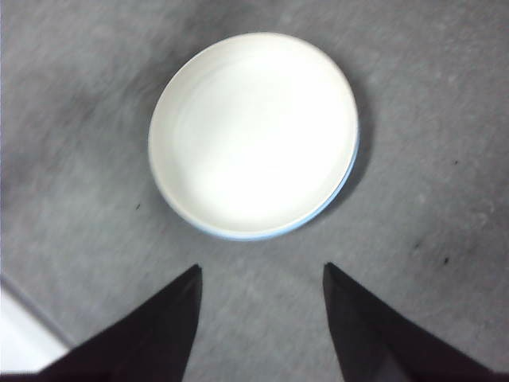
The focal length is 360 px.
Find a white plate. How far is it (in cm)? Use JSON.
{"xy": [253, 135], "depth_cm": 36.7}
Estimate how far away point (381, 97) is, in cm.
34.8
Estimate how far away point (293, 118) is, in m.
0.357
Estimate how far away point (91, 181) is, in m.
0.415
